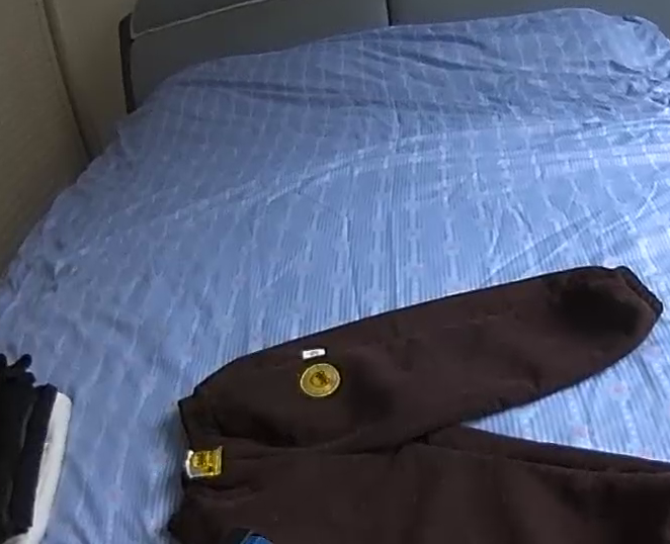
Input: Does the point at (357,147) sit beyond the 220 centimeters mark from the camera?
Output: no
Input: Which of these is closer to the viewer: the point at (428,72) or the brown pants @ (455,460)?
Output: the brown pants @ (455,460)
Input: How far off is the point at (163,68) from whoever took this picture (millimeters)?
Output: approximately 2022 millimeters
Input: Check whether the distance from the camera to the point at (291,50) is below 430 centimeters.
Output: yes
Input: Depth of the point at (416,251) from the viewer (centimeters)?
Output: approximately 87.5 centimeters
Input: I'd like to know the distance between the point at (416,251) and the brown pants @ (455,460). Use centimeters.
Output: approximately 37.4 centimeters
